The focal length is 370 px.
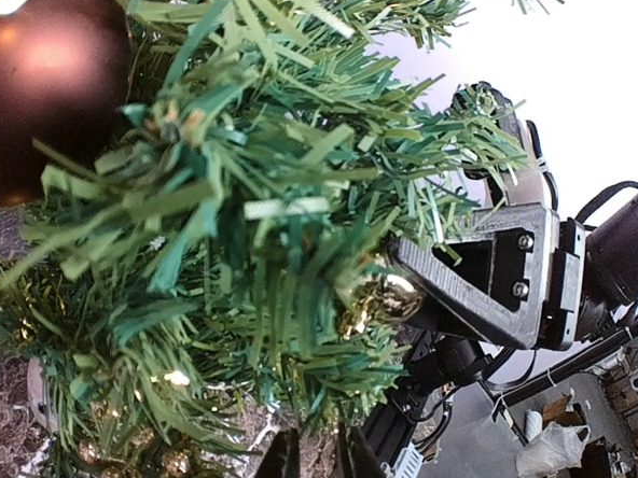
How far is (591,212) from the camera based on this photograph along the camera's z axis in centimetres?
20.0

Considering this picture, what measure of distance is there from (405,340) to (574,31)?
0.682 m

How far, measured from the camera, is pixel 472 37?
610 mm

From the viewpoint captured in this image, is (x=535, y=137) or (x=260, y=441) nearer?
(x=535, y=137)

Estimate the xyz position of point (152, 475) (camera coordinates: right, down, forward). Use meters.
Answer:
(-0.055, 0.078, 0.096)

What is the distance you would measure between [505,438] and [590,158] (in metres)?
0.633

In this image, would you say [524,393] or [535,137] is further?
[524,393]

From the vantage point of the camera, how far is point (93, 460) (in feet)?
0.314

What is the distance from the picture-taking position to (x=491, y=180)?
0.194 m

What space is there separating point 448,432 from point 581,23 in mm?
807

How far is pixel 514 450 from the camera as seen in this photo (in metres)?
0.693

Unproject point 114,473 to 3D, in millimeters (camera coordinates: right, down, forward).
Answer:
(-70, 80, 95)

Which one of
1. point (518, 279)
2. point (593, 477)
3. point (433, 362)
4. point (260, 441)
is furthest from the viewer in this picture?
point (593, 477)

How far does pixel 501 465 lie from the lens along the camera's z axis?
24.59 inches

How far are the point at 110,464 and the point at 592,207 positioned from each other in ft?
0.951

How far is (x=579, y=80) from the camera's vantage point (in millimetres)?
532

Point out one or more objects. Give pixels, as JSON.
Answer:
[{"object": "dark red bauble", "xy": [39, 84]}]

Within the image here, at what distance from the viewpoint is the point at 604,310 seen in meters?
0.202
